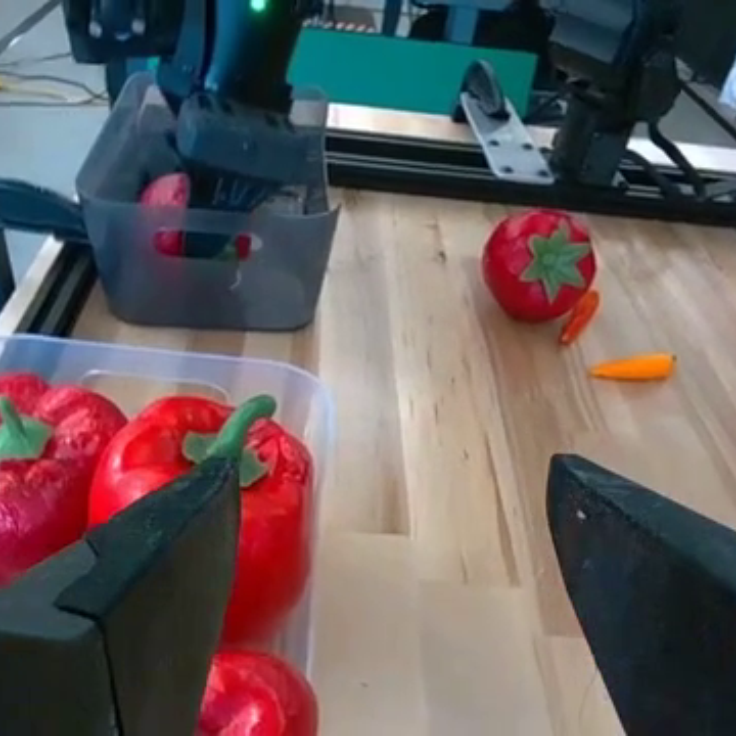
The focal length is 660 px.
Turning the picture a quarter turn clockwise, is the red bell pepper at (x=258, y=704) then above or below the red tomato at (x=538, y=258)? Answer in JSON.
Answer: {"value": "above"}
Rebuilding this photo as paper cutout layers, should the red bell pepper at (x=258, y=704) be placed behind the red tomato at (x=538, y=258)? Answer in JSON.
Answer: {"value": "no"}
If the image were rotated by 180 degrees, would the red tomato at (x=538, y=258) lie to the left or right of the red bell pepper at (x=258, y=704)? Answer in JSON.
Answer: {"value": "left"}
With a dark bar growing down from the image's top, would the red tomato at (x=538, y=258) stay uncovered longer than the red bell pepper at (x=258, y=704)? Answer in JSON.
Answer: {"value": "no"}
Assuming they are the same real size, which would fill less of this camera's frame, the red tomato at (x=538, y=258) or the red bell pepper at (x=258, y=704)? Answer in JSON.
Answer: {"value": "the red tomato"}
